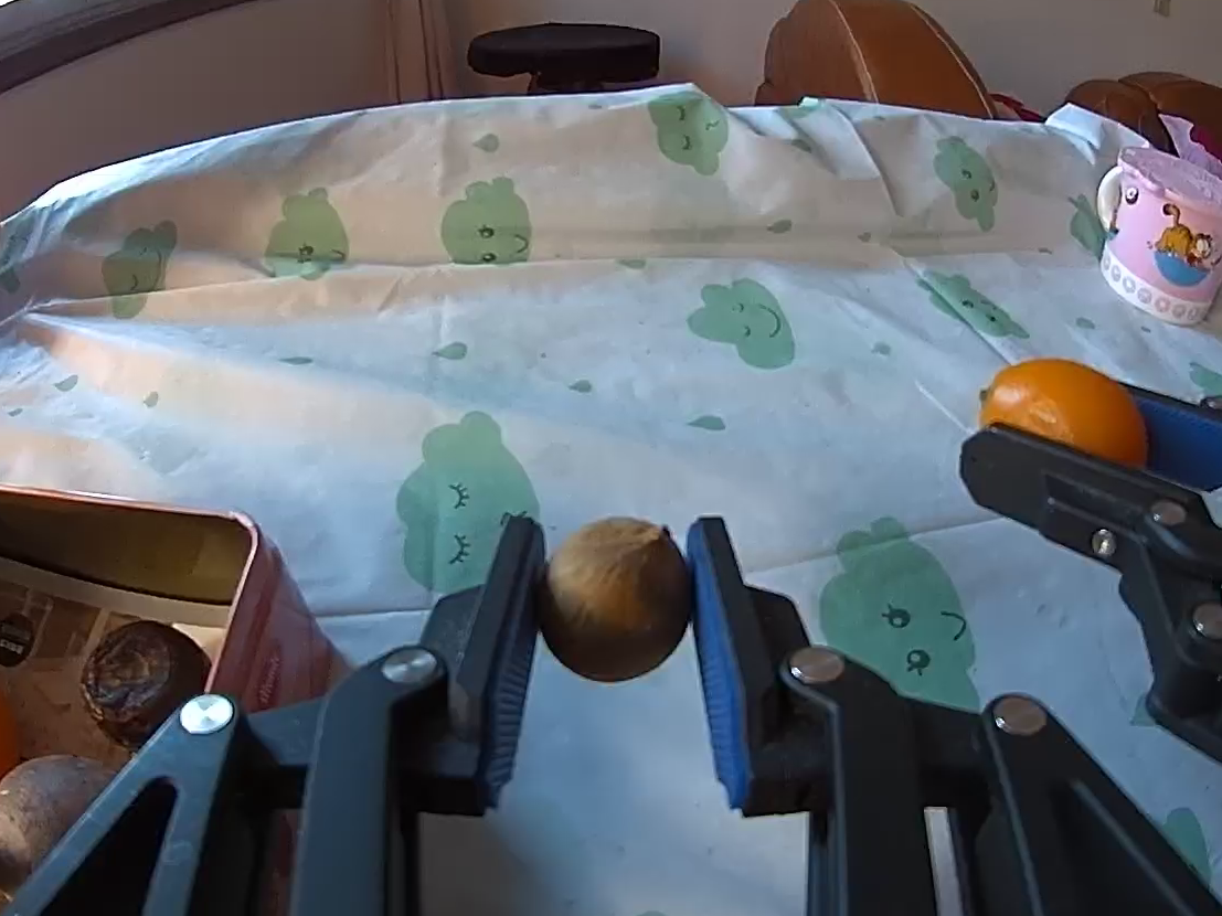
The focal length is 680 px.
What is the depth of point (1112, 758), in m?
0.12
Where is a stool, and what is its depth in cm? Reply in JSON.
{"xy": [562, 53], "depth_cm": 180.4}
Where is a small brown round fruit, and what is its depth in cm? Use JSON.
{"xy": [617, 590], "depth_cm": 9.9}
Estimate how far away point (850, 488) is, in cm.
20.7
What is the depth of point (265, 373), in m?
0.24
